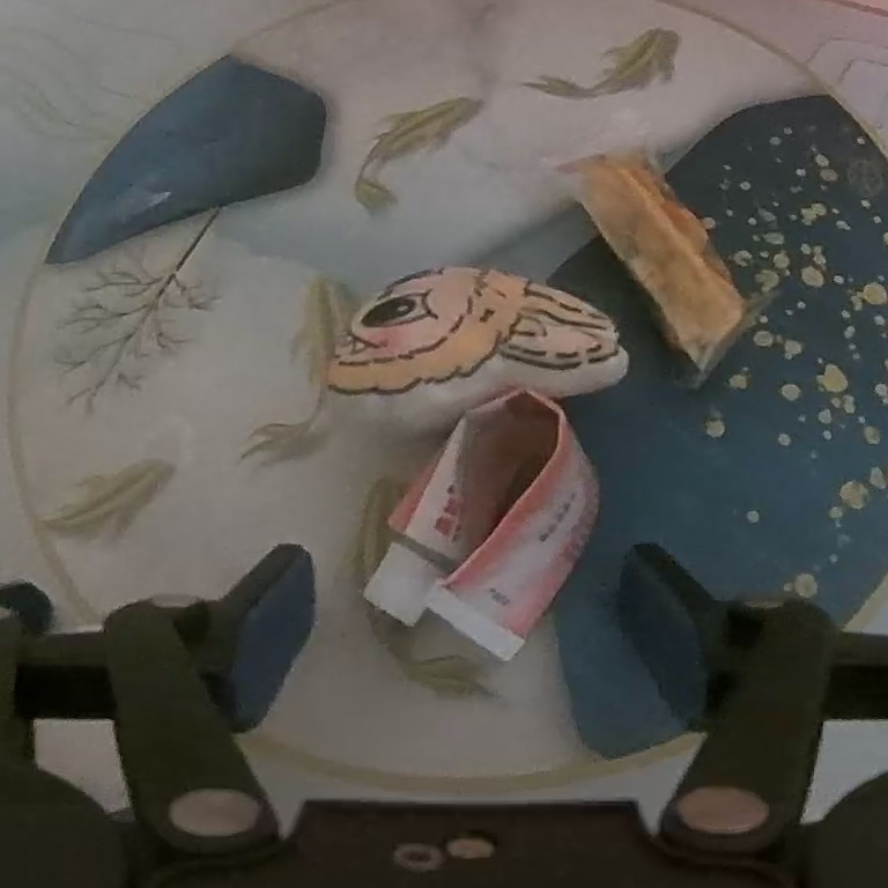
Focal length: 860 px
If the folded pink toothpaste tube were exchanged with the wrapped orange bar, would the folded pink toothpaste tube have to travel rightward in the camera's view?
yes

The wrapped orange bar never gets reached by a sideways scan starting at the image centre if the scan goes which way, left or right?
left

Suppose the wrist-camera picture is spun 180 degrees. Of the folded pink toothpaste tube or the painted fish-shaped stone, which ends up closer to the image's bottom?
the painted fish-shaped stone

